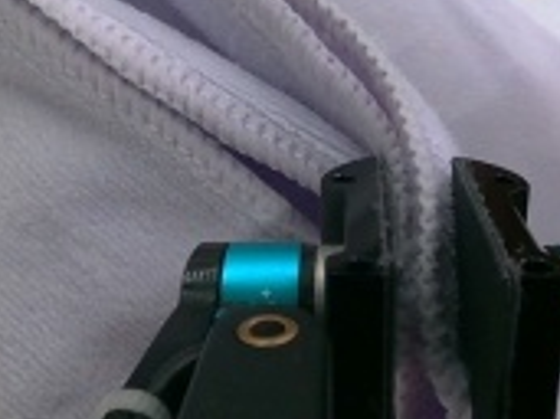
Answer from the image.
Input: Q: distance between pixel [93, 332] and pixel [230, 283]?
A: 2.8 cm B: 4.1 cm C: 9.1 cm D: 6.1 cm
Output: D
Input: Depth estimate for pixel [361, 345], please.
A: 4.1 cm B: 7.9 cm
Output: B
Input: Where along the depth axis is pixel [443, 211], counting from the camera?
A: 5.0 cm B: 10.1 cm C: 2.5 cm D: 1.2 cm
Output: B
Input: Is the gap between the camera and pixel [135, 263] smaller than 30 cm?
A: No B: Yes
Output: B
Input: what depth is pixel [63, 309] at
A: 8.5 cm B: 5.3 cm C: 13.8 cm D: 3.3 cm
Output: C
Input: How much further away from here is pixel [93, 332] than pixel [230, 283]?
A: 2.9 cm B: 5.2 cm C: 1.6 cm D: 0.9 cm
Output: B
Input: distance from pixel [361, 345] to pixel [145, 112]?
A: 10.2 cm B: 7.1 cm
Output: B
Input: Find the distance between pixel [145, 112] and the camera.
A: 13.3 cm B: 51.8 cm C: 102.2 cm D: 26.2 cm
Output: A
